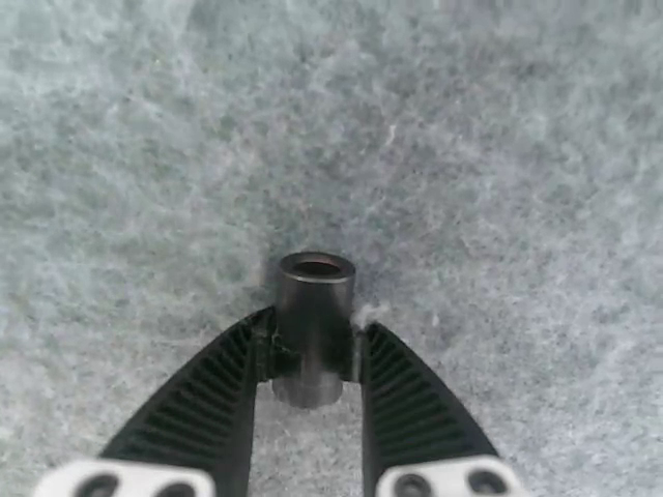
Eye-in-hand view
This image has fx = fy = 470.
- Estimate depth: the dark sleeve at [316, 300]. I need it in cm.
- 10.5 centimeters
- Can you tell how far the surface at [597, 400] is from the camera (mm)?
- 142 millimeters
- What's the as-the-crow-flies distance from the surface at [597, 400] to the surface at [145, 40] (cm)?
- 15.7 centimeters
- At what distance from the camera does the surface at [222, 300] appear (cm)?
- 12.6 centimeters
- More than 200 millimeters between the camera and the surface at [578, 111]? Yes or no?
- No
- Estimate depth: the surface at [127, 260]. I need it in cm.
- 12.1 centimeters
